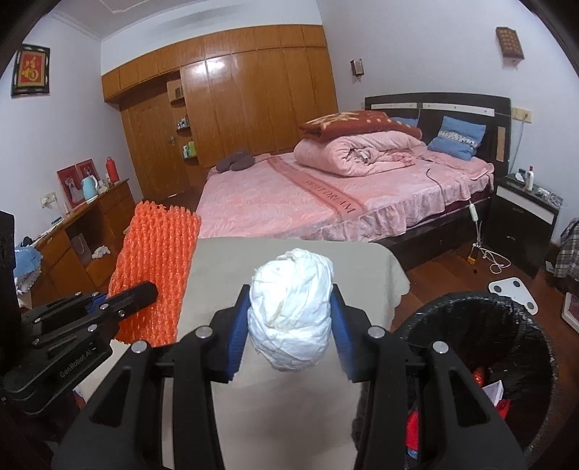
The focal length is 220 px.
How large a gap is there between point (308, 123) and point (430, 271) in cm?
115.8

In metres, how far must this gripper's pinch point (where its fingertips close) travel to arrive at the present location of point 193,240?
0.109

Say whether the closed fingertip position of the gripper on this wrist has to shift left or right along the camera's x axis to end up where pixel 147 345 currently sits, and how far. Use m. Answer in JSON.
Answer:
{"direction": "left", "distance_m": 0.054}

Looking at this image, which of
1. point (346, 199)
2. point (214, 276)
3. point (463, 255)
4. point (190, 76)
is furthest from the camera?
point (190, 76)

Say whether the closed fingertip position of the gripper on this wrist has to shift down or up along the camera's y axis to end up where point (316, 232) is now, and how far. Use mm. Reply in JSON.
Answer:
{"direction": "up", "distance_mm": 54}

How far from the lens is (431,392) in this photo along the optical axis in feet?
0.155

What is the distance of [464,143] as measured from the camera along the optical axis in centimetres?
110.1

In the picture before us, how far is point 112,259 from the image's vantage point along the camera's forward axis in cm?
147.4

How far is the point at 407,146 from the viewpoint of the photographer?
115.8 centimetres

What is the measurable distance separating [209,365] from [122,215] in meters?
2.547

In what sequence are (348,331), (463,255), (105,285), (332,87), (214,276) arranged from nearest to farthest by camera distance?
(348,331)
(214,276)
(463,255)
(105,285)
(332,87)

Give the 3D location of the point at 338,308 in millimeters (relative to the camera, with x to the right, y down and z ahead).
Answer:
(21, 32, 93)

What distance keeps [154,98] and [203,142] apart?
1378mm

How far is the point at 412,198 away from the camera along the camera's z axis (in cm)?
90.2

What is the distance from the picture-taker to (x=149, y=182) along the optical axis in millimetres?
3262

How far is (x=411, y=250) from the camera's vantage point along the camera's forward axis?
39.61 inches

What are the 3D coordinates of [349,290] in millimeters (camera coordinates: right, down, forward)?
(109, 99, 393)

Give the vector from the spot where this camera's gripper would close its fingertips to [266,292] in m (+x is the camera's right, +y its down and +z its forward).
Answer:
(-0.012, -0.012, -0.036)

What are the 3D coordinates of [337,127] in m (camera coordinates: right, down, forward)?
(0.240, -0.566, 1.030)

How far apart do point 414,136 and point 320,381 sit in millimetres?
1426

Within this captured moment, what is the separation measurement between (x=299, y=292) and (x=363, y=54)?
3.131 meters

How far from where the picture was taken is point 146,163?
10.166ft

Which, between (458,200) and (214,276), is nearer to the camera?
(214,276)

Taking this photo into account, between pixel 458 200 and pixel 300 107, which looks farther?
pixel 300 107

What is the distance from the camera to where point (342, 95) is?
2.830m

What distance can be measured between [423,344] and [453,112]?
1895 mm

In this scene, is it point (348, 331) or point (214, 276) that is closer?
point (348, 331)
